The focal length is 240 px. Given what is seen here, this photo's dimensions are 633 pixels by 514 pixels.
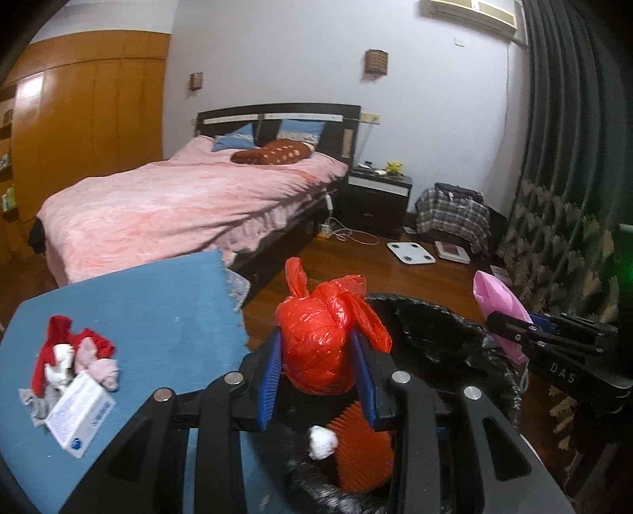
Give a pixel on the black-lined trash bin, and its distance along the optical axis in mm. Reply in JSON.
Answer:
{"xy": [443, 339], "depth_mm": 341}

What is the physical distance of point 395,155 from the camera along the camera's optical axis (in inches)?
71.31

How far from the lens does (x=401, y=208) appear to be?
1673 mm

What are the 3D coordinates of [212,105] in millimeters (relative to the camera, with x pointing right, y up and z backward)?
(-1199, 1891, -2138)

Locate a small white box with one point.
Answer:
(81, 411)

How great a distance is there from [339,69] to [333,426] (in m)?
2.375

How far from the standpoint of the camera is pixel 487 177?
5.137 feet

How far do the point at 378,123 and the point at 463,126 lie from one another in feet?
2.453

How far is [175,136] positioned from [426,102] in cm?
302.2

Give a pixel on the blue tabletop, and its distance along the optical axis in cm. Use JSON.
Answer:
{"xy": [149, 300], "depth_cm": 33.7}

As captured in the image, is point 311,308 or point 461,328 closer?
point 311,308

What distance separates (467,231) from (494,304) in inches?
72.58

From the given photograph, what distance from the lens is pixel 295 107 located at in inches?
73.28

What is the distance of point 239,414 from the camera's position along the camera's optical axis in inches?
2.47

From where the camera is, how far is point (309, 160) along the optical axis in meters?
1.664

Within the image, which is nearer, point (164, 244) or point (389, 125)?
point (164, 244)

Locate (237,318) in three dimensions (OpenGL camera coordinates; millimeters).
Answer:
(-120, -73, -349)

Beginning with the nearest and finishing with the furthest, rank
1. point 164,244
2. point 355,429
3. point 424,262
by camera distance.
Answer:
point 355,429 < point 164,244 < point 424,262

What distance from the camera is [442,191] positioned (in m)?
1.592

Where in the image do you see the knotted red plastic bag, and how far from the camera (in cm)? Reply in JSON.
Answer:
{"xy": [320, 347], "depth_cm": 10.9}

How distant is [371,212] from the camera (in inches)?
69.68
